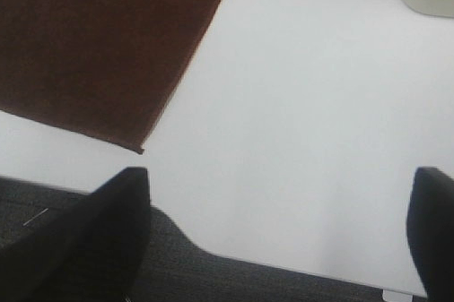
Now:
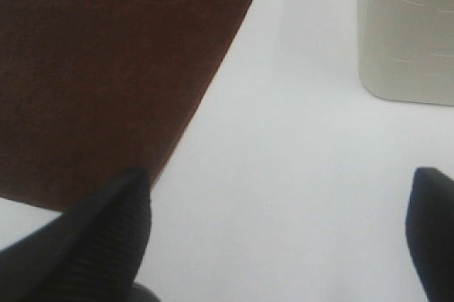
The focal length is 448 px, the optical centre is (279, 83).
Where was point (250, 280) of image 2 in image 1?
[265, 209]
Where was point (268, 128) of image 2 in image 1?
[289, 47]
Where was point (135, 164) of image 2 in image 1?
[145, 82]
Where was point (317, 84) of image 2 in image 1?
out of view
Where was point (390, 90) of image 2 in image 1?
[433, 5]
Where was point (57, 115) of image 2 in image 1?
[61, 24]
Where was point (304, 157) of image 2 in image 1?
[328, 80]
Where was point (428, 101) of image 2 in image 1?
out of view
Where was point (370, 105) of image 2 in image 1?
[407, 22]
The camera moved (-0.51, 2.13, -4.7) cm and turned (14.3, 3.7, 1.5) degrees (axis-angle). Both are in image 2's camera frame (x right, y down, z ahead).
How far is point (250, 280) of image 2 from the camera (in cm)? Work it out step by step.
Match in image 1: (265, 209)
Lens distortion: small
Without the rotation = (265, 209) rotated by (-14.3, -3.7, -1.5) degrees = (238, 343)
Disparity in y = 343 − 280 = 63 px
Pixels from centre = 343 − 83 = 260 px
Depth = (focal length × move down − pixels from centre × move ahead) / disparity = (448 × 2.13 − 260 × (-4.7)) / 63 = (954.24 − (-1222)) / 63 = 2176.24 / 63 = 34.5 cm
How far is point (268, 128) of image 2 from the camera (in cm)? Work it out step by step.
Match in image 1: (289, 47)
Lens distortion: small
Without the rotation = (289, 47) rotated by (-14.3, -3.7, -1.5) degrees = (260, 160)
Disparity in y = 160 − 128 = 32 px
Pixels from centre = 160 − 83 = 77 px
Depth = (focal length × move down − pixels from centre × move ahead) / disparity = (448 × 2.13 − 77 × (-4.7)) / 32 = (954.24 − (-361.9)) / 32 = 1316.14 / 32 = 41.1 cm
